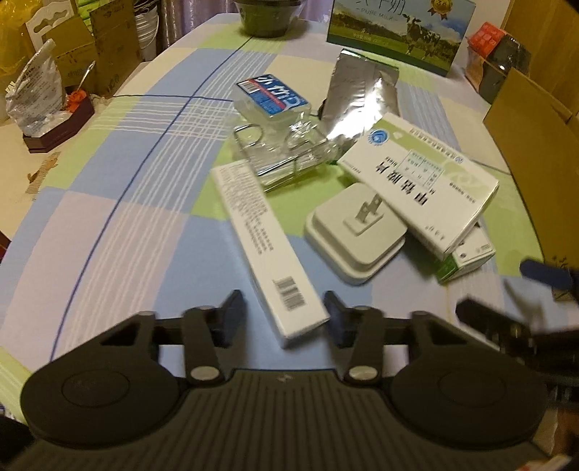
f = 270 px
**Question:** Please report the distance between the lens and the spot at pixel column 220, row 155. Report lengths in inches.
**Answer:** 9.5in

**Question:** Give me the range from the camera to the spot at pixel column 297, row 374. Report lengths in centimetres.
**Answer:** 6.2cm

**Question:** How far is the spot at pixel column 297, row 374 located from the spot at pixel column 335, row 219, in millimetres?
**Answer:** 129mm

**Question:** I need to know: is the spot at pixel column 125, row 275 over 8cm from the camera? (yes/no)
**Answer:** Yes

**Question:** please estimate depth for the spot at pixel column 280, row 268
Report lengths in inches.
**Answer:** 5.8in

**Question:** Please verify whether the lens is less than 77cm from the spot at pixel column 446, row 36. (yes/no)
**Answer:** Yes

